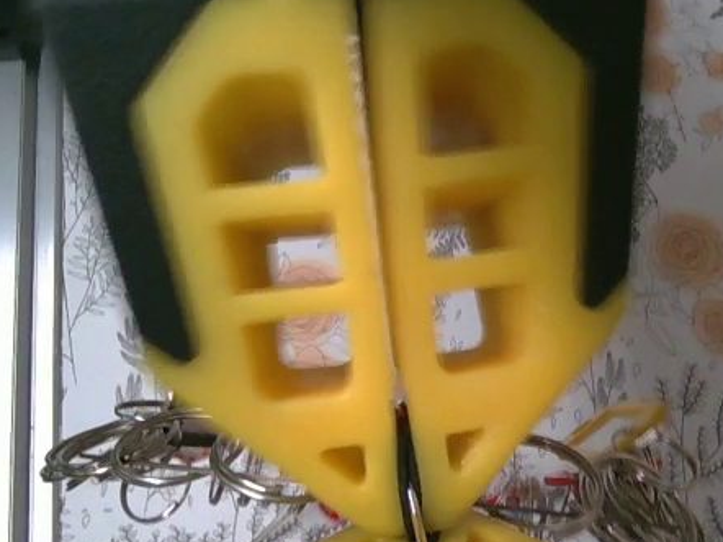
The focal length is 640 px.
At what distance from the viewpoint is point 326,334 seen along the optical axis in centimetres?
30.2

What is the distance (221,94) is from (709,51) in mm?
374

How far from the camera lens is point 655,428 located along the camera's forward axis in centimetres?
28.0

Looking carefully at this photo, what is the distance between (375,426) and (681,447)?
259 millimetres

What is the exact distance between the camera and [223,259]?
0.063 metres

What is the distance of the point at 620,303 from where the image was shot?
2.63 inches

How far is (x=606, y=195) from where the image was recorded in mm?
63

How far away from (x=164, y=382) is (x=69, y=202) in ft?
0.983

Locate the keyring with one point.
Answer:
(413, 510)

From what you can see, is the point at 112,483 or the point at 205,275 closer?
the point at 205,275

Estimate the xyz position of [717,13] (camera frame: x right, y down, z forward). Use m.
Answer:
(0.206, -0.149, 0.359)

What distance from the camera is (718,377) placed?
0.286m

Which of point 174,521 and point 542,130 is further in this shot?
point 174,521

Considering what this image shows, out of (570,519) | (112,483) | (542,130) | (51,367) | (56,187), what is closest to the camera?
(542,130)

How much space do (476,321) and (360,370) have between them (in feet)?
0.793

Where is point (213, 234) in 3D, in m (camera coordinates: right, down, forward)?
(-0.014, -0.003, 0.062)

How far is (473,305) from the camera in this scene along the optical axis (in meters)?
0.305

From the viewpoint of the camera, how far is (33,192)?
33.9 centimetres
